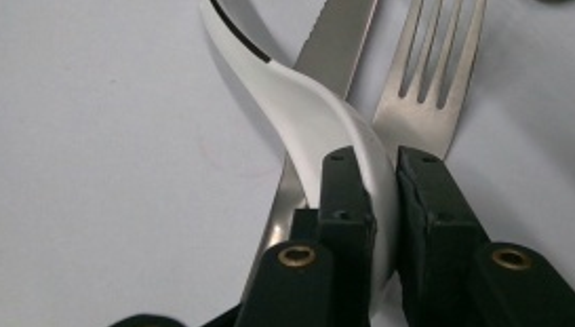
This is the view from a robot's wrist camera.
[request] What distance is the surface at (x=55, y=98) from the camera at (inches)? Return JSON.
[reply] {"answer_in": 6.9}
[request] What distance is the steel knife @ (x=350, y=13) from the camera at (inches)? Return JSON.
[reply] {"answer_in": 5.6}
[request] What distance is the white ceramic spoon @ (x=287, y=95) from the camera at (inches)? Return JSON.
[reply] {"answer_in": 4.6}
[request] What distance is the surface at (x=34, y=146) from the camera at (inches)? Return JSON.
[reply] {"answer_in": 6.6}
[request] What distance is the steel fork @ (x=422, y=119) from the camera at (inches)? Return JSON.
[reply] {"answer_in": 5.0}
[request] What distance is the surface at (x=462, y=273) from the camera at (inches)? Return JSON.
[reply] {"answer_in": 2.8}
